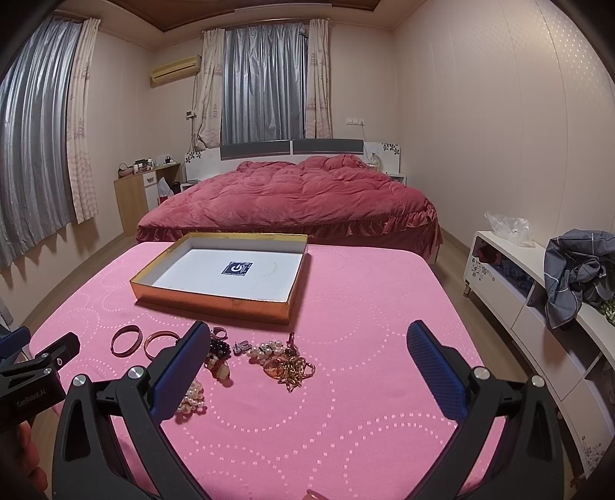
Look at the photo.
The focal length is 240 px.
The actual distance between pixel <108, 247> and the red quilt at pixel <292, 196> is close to 9 feet.
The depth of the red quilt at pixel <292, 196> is 5 feet.
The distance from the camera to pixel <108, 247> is 7 feet.
